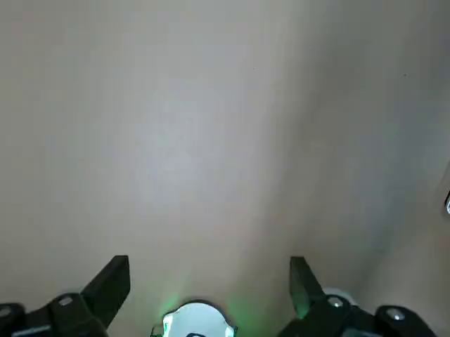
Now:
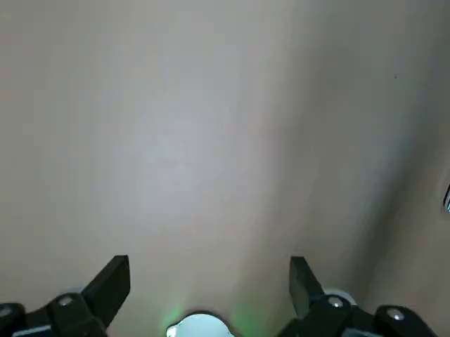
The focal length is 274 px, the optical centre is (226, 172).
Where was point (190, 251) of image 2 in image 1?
[190, 241]
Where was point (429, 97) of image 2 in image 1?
[438, 97]
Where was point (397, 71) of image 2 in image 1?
[408, 70]
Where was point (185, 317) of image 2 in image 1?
[182, 306]
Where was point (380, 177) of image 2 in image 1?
[383, 176]
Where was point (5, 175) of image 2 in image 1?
[7, 157]
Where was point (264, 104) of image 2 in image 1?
[272, 96]
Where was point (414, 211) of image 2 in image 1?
[415, 211]
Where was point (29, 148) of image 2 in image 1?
[33, 130]
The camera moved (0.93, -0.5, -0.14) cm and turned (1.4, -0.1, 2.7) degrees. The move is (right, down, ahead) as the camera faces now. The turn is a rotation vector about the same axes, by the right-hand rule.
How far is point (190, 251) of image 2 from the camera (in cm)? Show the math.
Same point in image 1: (190, 241)
Lens distortion: small
Corrected for the turn = (190, 241) rotated by (-1.4, 0.1, -2.7) degrees = (194, 250)
Shift in x = 194 - 190 = 4 px, too small to triangulate
Depth ~ 65.3 cm
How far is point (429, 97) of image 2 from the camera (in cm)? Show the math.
Same point in image 1: (438, 97)
Lens distortion: small
Corrected for the turn = (438, 97) rotated by (-1.4, 0.1, -2.7) degrees = (434, 94)
Shift in x = 434 - 429 = 5 px, too small to triangulate
Depth ~ 54.8 cm
